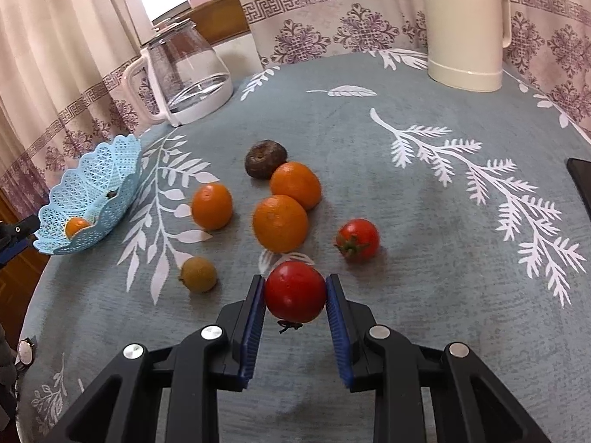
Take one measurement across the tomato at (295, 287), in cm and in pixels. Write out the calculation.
True size ≈ 2.7 cm
Edge pixels: (289, 322), (301, 261)
Size in pixels = sqrt((301 - 289)^2 + (322 - 261)^2) = 62 px
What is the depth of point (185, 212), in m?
0.258
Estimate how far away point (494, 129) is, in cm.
21.5
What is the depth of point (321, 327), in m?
0.143
